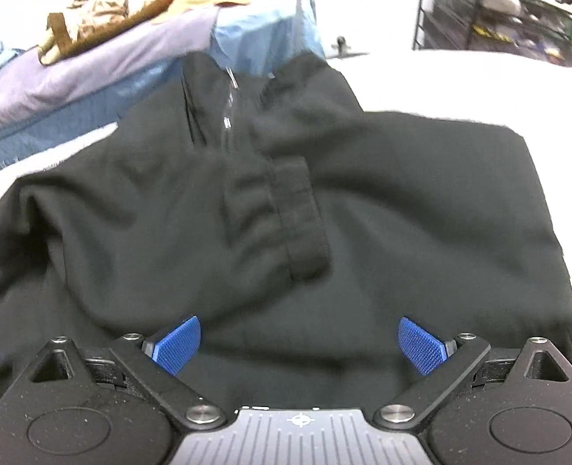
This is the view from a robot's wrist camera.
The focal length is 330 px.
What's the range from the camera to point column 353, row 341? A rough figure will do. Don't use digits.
Nineteen centimetres
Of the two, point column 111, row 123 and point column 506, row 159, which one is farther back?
Point column 111, row 123
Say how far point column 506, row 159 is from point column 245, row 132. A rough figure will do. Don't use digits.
Twenty-four centimetres
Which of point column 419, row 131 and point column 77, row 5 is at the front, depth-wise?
Point column 419, row 131
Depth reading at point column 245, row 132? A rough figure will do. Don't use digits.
Thirty-two centimetres
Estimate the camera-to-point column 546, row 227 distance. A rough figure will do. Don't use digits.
Eighteen centimetres
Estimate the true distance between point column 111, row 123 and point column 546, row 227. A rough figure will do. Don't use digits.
Ninety-one centimetres
